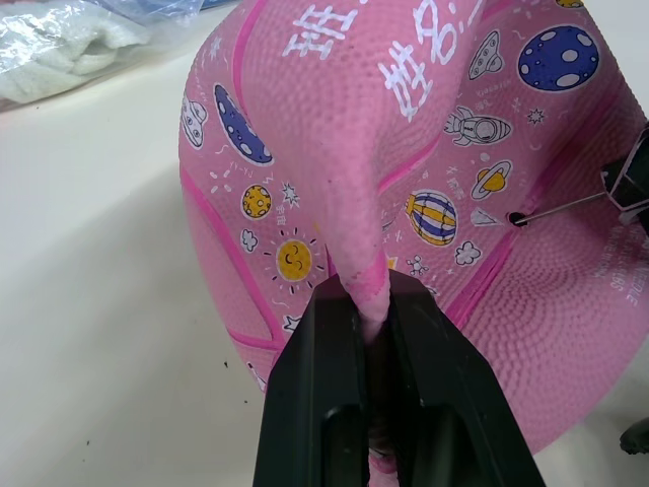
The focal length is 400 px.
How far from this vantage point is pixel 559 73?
15.2 cm

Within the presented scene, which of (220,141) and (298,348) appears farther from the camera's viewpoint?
(220,141)

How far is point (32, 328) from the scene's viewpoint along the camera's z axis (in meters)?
0.23

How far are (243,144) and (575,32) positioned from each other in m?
0.13

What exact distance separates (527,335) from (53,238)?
0.937 feet

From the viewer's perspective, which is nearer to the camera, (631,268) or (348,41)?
(348,41)

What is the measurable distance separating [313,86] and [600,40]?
0.459 feet

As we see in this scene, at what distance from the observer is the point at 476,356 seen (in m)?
0.06

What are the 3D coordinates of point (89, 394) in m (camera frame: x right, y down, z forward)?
(-0.122, 0.080, 0.207)

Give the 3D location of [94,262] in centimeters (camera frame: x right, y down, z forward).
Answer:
(-14.4, 1.2, 25.0)

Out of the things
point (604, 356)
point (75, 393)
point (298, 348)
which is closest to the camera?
point (298, 348)

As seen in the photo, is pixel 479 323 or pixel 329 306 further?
pixel 479 323

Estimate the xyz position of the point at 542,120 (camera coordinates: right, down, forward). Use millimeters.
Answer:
(88, -49, 156)

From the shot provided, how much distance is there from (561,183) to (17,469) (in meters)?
0.28

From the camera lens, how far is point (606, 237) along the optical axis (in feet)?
0.43

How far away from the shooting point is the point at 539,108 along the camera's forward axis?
156 millimetres

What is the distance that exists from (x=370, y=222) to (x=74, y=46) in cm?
38.1

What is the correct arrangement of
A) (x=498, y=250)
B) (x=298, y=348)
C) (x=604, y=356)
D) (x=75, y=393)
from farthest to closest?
1. (x=75, y=393)
2. (x=498, y=250)
3. (x=604, y=356)
4. (x=298, y=348)

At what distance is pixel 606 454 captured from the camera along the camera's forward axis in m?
0.17

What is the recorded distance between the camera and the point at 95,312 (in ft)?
0.76

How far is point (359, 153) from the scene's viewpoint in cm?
6.8

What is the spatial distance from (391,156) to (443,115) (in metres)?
0.02

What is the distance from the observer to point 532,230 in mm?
139
